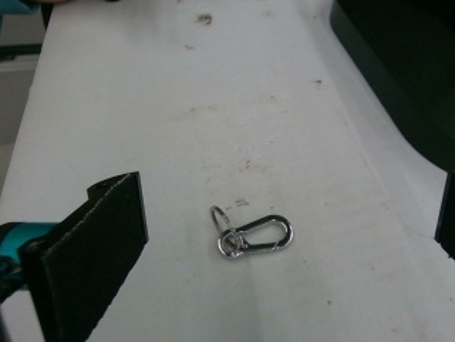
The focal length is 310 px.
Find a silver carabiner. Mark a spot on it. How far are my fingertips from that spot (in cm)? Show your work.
Where the fingertips would meet: pixel (281, 188), depth ~ 11.2 cm
Silver carabiner: pixel (235, 247), depth ~ 19.3 cm
Ahead = object depth - fingertip depth = 19.3 - 11.2 = 8.1 cm
Right of the fingertips ~ -2.2 cm
Down from the fingertips ~ 4.1 cm
Distance = sqrt(ahead**2 + right**2 + down**2) = sqrt(8.1**2 + (-2.2)**2 + 4.1**2) = 9.3 cm
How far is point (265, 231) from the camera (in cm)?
20.1
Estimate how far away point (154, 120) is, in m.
0.255
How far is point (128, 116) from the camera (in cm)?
25.7
